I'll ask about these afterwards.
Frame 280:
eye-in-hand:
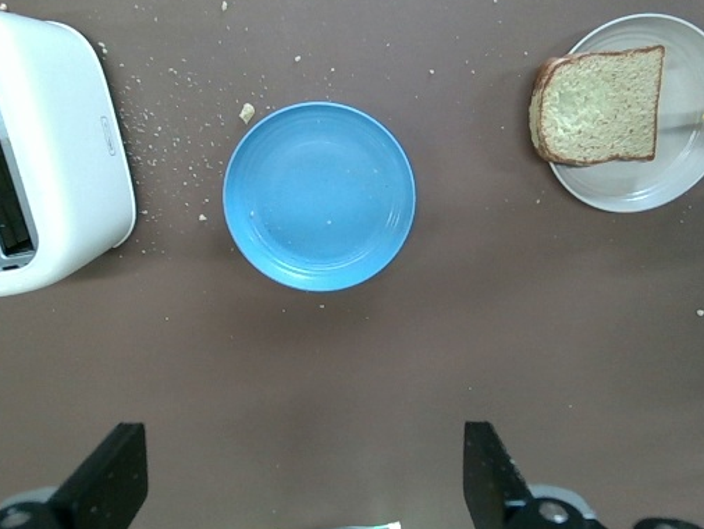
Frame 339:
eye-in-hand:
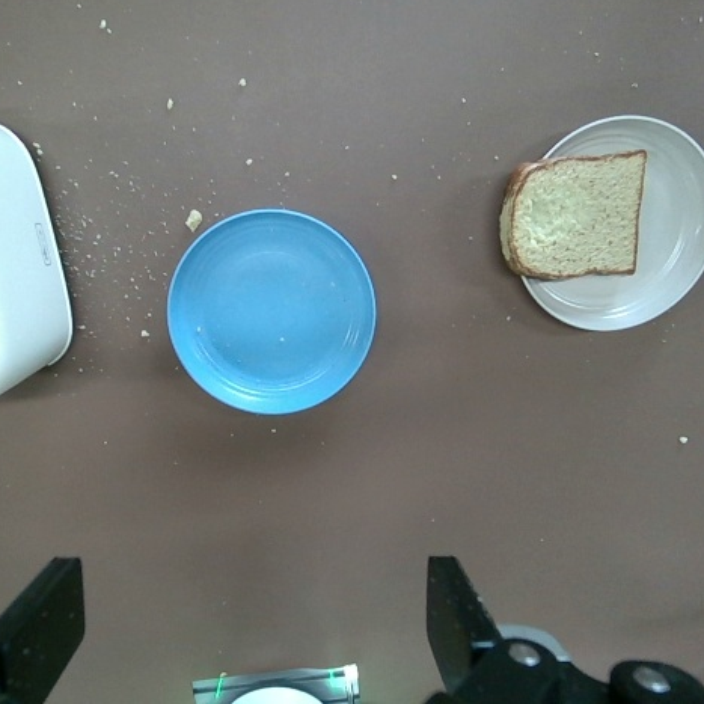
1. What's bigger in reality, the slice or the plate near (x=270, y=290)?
plate
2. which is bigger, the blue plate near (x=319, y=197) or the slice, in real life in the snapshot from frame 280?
blue plate
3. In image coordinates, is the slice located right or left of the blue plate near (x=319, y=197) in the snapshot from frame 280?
right
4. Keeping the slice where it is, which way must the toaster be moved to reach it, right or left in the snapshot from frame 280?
right
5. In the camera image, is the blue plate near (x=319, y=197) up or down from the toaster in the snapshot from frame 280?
down
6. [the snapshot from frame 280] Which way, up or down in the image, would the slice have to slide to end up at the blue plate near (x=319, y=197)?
down
